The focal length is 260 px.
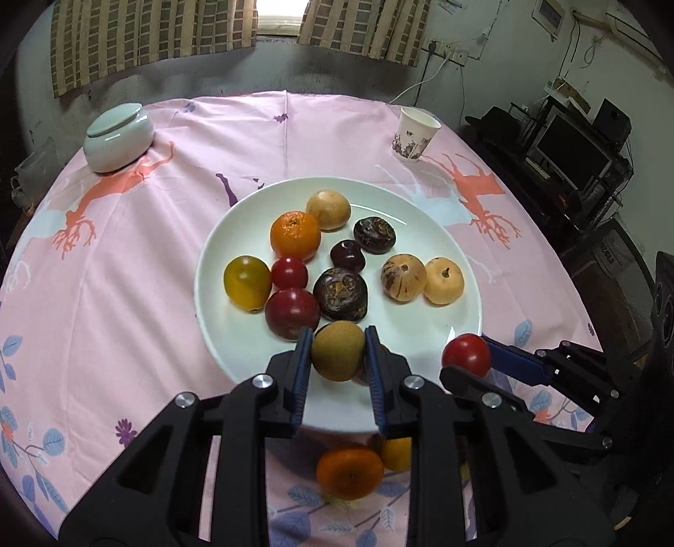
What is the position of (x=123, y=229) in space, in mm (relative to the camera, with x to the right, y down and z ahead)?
(-251, -45, 226)

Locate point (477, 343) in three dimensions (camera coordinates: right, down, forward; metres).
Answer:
(0.082, 0.045, 0.130)

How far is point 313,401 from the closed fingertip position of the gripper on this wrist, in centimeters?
7.3

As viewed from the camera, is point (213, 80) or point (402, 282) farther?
point (213, 80)

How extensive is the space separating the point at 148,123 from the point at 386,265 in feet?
1.425

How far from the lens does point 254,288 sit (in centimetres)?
18.5

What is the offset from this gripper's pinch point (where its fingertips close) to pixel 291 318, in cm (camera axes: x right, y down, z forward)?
(-3.1, 0.1, 4.3)

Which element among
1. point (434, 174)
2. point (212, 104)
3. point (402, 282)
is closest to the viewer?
point (402, 282)

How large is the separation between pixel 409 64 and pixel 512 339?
100.0 centimetres

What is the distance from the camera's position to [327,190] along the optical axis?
0.866ft

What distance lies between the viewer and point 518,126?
0.863 m

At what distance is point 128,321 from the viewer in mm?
174

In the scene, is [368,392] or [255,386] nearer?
[255,386]

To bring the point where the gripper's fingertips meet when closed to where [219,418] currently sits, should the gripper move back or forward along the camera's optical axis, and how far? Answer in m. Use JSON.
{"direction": "back", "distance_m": 0.065}

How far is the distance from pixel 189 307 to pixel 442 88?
51.24 inches

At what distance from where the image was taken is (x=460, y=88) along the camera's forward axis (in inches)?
36.77

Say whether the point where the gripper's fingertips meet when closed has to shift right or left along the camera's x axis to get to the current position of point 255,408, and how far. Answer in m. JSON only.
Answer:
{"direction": "left", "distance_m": 0.024}

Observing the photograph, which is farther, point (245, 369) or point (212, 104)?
point (212, 104)

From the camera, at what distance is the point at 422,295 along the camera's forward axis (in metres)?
0.245

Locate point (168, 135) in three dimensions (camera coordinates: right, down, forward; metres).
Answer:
(-0.296, -0.231, 0.340)

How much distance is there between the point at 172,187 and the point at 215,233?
0.149 metres

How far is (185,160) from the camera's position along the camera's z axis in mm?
308

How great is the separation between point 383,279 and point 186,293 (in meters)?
0.178

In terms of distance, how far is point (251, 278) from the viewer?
184 millimetres

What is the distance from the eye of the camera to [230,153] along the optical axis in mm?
339

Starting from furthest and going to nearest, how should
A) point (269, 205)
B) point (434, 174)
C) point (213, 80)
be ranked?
point (213, 80) > point (434, 174) > point (269, 205)

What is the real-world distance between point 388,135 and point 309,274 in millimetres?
363
